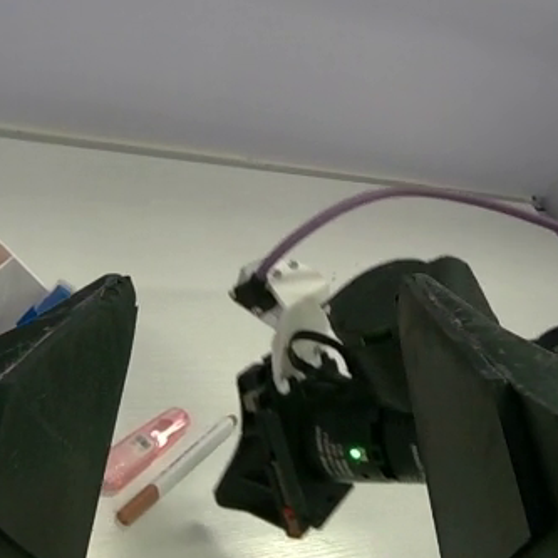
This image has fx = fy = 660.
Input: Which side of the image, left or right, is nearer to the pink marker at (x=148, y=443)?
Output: left
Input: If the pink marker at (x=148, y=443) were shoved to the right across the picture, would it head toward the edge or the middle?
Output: the middle
